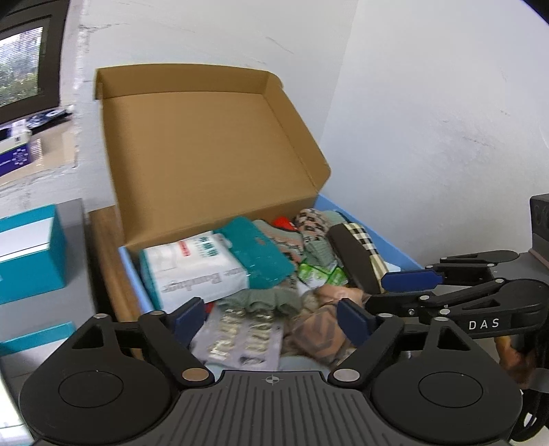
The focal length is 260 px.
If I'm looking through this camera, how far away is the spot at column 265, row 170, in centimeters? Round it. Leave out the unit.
39

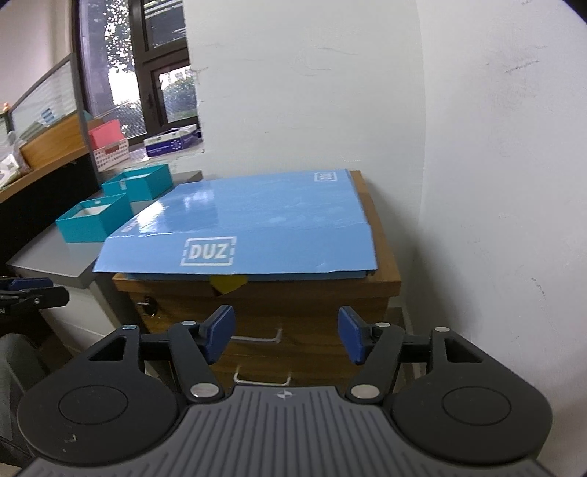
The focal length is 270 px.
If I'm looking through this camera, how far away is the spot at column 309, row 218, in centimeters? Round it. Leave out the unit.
29

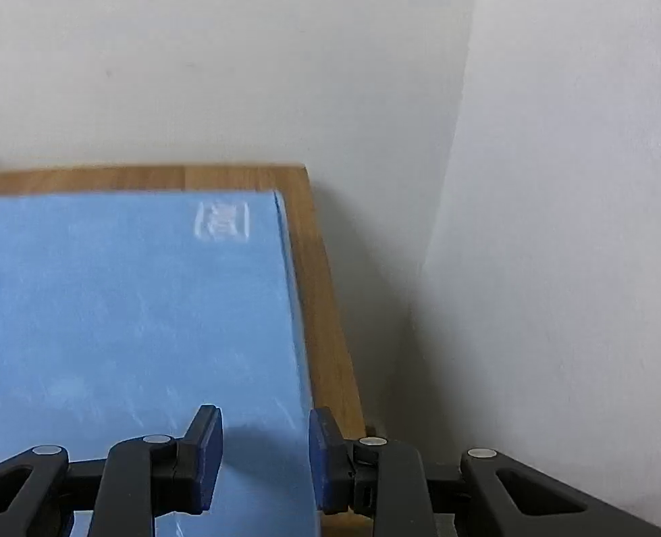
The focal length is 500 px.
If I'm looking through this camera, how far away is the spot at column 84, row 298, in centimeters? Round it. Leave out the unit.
24

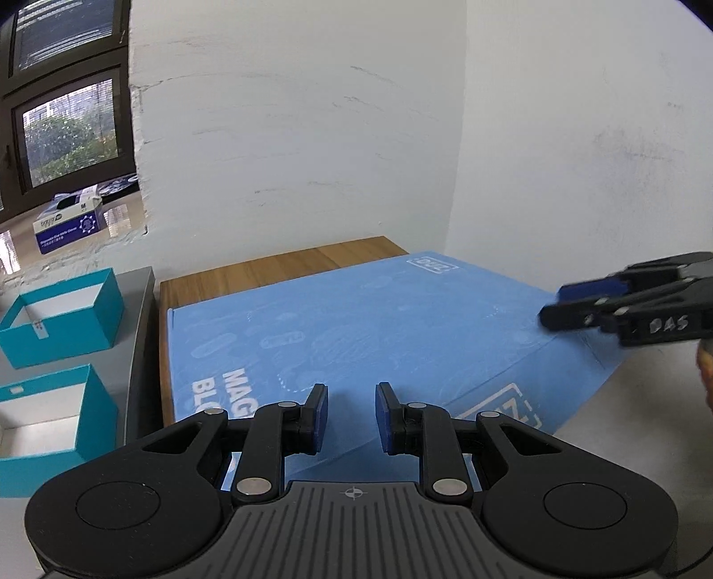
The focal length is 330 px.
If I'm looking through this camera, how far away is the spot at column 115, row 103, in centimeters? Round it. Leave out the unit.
86

